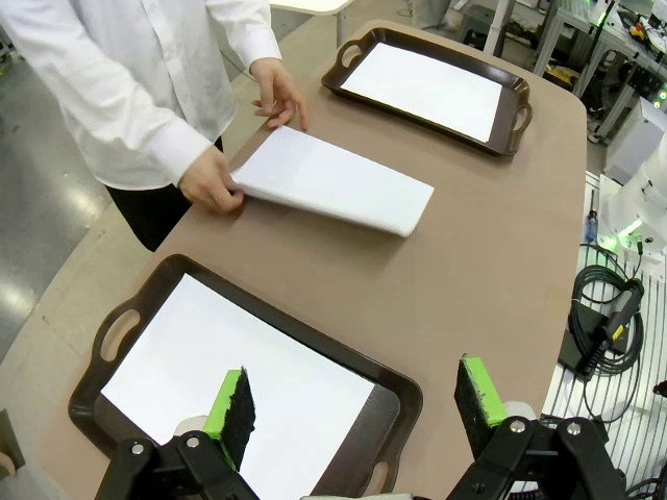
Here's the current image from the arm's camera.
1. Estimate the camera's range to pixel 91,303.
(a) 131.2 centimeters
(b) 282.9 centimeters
(a) 131.2 centimeters
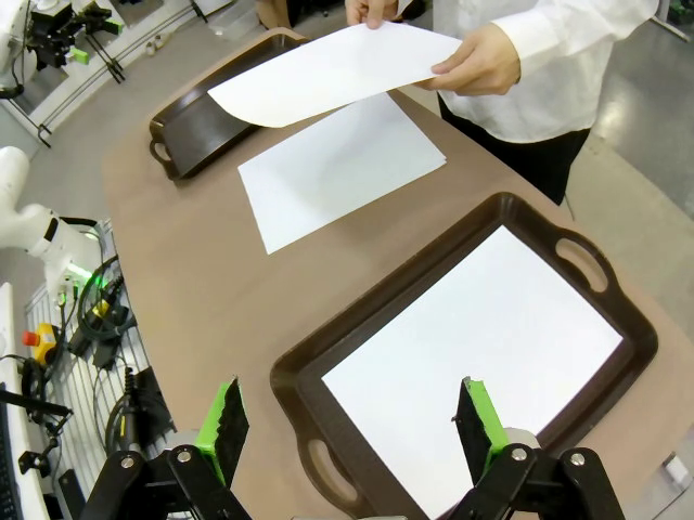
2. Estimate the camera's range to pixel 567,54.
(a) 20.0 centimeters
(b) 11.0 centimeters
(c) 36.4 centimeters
(c) 36.4 centimeters
